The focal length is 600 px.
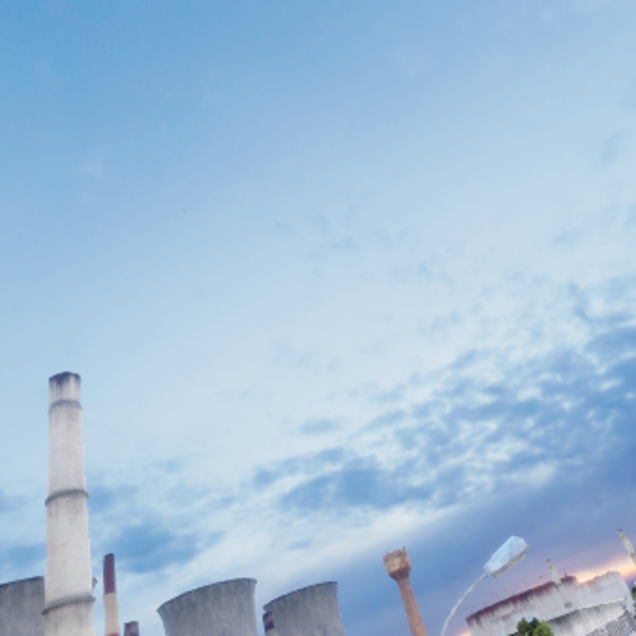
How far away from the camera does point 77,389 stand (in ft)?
144

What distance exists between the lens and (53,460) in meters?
40.6

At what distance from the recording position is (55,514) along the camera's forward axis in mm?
38730

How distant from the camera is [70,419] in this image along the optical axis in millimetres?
42208

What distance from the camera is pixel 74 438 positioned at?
41.6m

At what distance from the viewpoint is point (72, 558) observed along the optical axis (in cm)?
3740
